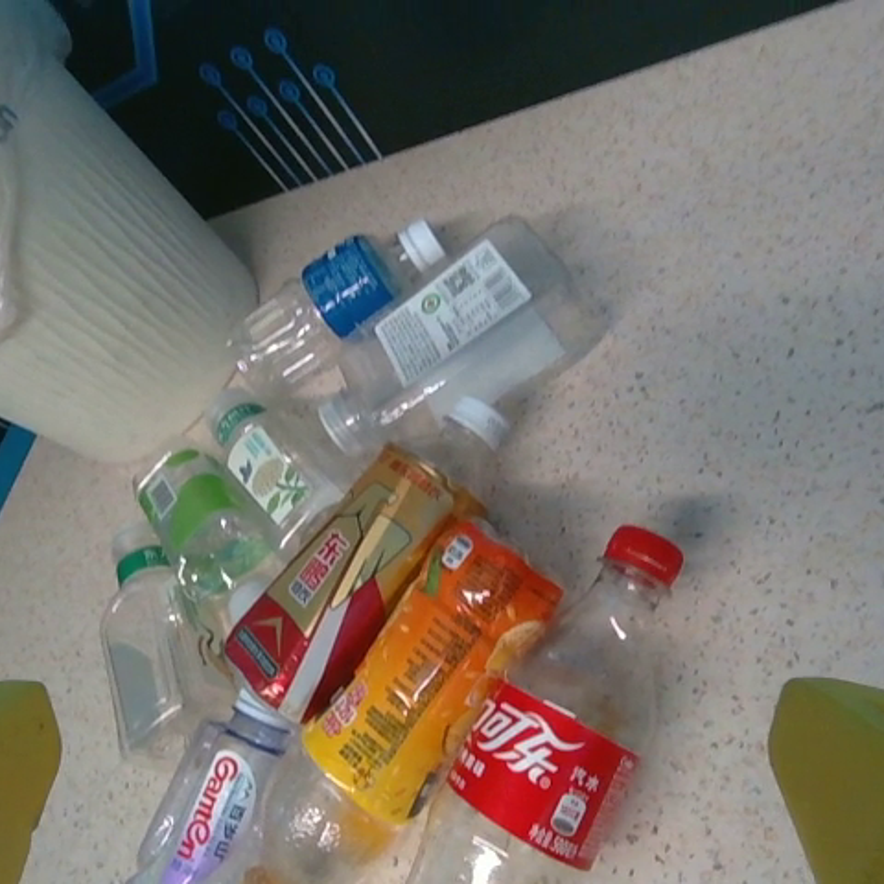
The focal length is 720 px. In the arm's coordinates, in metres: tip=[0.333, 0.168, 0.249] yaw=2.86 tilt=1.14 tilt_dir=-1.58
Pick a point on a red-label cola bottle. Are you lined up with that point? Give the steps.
Red-label cola bottle: pixel (542, 768)
Going straight down, the gripper lands at: (746, 863)
Error right in the picture: about -0.050 m
Error up in the picture: about 0.028 m
Picture right, in the arm's axes = (cos(yaw), sin(yaw)) = (cos(2.86), sin(2.86)) = (-0.961, 0.278)
Picture up, in the arm's axes = (-sin(yaw), cos(yaw)) = (-0.278, -0.961)
Move = error right * picture right + error up * picture up = -0.050 * (-0.961, 0.278) + 0.028 * (-0.278, -0.961) = (0.040, -0.041) m
New position = tip + move = (0.333, 0.168) + (0.040, -0.041) = (0.373, 0.127) m
Length of the move = sqrt(0.040^2 + (-0.041)^2) = 0.057 m
Lined up (within 0.02 m)? 0.057 >= 0.02, so no
